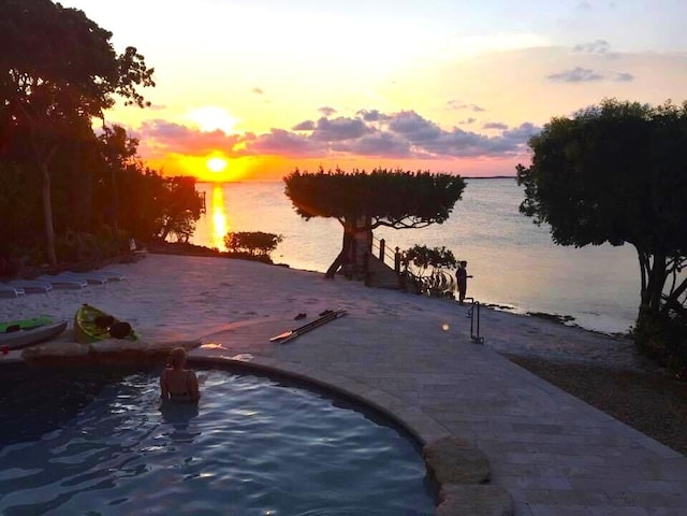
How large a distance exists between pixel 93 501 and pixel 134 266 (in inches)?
856

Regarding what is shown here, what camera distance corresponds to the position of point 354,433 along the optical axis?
363 inches

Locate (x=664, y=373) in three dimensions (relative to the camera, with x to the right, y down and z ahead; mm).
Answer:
(7871, 2825, 14445)

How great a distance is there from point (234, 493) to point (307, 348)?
19.5 feet

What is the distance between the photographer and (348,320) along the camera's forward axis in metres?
16.7

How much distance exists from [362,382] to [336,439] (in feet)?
6.32

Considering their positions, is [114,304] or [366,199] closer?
[114,304]

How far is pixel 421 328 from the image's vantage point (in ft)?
52.2

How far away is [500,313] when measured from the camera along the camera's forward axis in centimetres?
2608

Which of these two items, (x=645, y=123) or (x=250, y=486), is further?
(x=645, y=123)

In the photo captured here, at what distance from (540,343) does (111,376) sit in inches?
450

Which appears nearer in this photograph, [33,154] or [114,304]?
[114,304]

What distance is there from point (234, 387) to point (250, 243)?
38.1 meters

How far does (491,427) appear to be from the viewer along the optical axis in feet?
28.5

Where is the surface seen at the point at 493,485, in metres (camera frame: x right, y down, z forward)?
(1.71, 2.59, 6.73)

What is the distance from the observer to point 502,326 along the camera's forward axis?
2002 cm

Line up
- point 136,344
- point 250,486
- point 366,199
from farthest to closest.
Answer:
point 366,199 → point 136,344 → point 250,486

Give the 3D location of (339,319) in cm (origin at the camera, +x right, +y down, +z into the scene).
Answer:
(-11, 176, 1683)

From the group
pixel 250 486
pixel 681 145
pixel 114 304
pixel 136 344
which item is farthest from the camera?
pixel 114 304

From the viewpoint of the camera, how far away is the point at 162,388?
407 inches

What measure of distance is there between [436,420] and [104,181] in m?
31.2

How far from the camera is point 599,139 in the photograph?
17.1 meters

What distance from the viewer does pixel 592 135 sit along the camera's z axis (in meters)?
17.2
